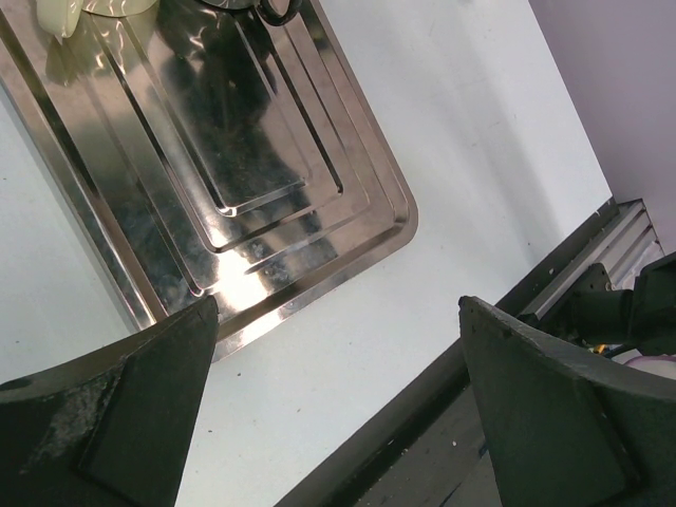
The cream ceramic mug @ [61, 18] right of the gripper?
no

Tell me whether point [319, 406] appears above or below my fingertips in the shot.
below

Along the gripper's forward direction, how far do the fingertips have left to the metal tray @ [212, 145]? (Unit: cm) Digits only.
18.1

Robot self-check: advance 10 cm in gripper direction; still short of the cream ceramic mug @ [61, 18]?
yes

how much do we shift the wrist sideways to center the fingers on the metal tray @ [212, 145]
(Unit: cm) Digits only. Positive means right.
-9.4

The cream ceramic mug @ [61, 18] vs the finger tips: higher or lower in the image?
higher

